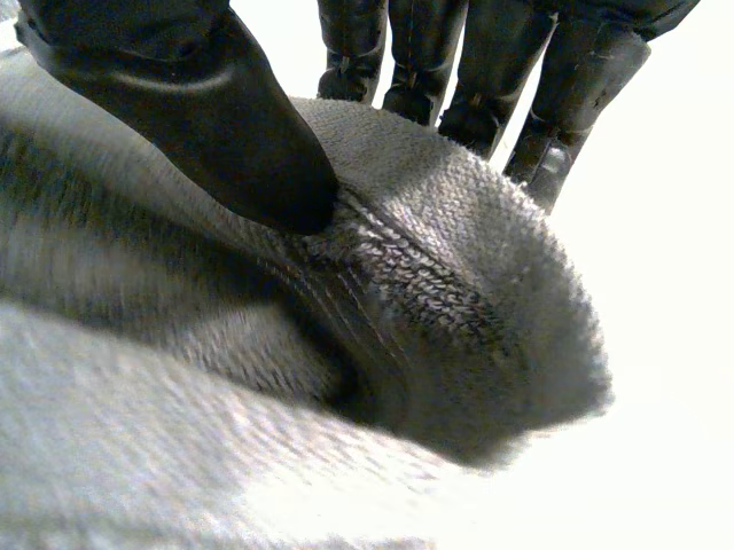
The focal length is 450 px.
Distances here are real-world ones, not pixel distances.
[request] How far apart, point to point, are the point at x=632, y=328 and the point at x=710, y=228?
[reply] A straight line from the point at x=632, y=328 to the point at x=710, y=228 would be 14.1 cm long.
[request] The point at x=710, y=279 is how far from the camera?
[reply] From the viewpoint of this photo, the point at x=710, y=279 is 51.2 cm away.
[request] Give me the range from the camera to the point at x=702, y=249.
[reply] The distance between the lens and the point at x=702, y=249 is 51.2 cm.
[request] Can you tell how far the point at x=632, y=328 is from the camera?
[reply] The point at x=632, y=328 sits 54.9 cm from the camera.
